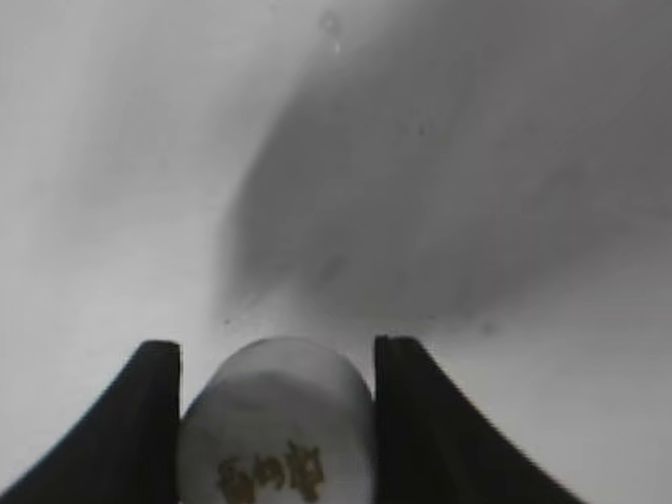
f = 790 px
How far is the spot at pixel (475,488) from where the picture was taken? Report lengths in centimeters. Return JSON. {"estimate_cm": 8.0}
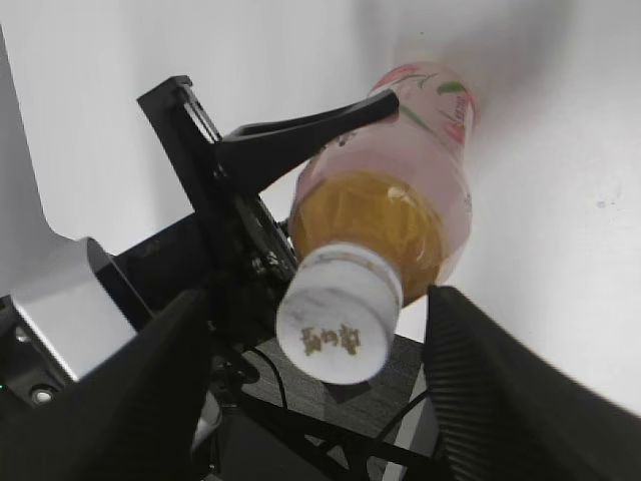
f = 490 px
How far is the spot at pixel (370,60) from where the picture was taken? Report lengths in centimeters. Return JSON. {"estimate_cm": 31.9}
